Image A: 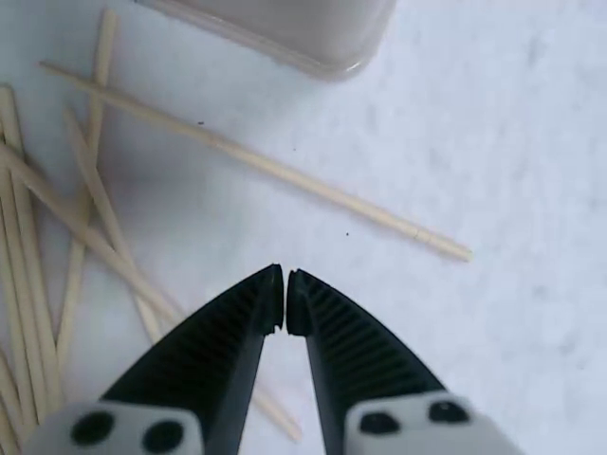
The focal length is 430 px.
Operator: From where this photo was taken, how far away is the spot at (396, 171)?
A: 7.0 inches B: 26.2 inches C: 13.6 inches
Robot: A: 7.0 inches
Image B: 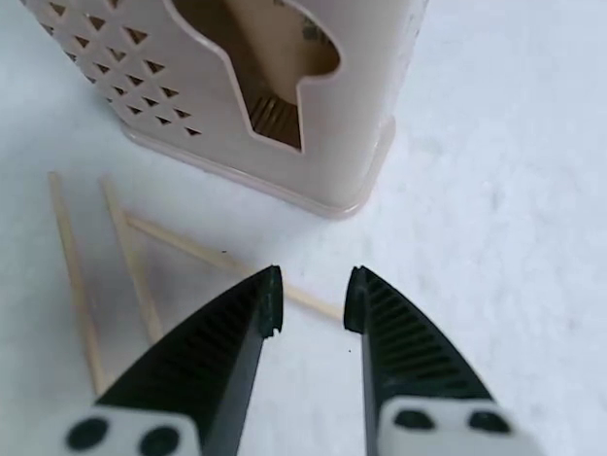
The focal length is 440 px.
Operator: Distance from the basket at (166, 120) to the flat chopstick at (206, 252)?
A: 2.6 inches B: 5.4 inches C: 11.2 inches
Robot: A: 2.6 inches
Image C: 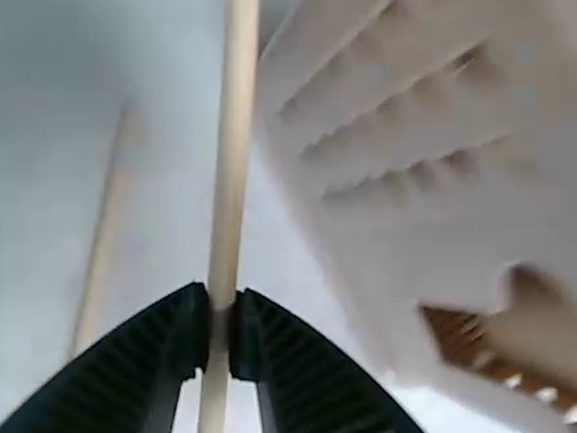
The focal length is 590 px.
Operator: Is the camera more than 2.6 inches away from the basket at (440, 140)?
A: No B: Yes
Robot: B: Yes
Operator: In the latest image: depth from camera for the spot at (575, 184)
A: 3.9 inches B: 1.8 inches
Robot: A: 3.9 inches
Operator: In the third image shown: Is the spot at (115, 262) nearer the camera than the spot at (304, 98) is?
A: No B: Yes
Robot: A: No
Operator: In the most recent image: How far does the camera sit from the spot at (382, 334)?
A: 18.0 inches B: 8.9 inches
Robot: B: 8.9 inches
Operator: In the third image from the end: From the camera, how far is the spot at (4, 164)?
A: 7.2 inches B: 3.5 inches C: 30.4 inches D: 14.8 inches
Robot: A: 7.2 inches
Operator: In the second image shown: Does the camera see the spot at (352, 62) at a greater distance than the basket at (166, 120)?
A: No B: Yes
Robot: A: No
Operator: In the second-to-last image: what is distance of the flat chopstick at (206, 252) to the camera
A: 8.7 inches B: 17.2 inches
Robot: A: 8.7 inches
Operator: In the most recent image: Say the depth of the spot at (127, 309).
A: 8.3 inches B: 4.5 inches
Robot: A: 8.3 inches
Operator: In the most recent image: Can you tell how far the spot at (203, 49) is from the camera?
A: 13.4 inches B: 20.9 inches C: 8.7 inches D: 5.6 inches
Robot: C: 8.7 inches
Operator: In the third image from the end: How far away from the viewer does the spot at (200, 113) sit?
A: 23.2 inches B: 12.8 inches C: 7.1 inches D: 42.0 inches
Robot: C: 7.1 inches
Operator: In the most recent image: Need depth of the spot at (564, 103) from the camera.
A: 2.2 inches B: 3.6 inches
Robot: B: 3.6 inches
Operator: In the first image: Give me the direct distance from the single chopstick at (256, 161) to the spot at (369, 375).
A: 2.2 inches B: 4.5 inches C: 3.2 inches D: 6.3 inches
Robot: B: 4.5 inches
